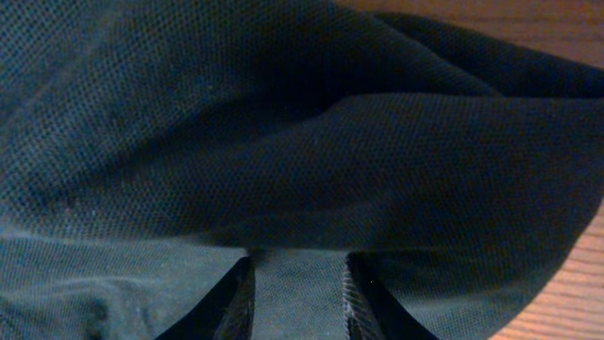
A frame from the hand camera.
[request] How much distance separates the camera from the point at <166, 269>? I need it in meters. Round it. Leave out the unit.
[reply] 0.11
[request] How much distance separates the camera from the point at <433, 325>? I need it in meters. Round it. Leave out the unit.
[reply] 0.11
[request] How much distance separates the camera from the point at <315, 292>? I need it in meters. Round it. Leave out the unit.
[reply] 0.11
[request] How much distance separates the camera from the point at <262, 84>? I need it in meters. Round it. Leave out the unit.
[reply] 0.08
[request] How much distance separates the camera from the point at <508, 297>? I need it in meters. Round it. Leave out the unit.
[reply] 0.10
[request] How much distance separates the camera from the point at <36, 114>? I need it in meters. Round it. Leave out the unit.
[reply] 0.07
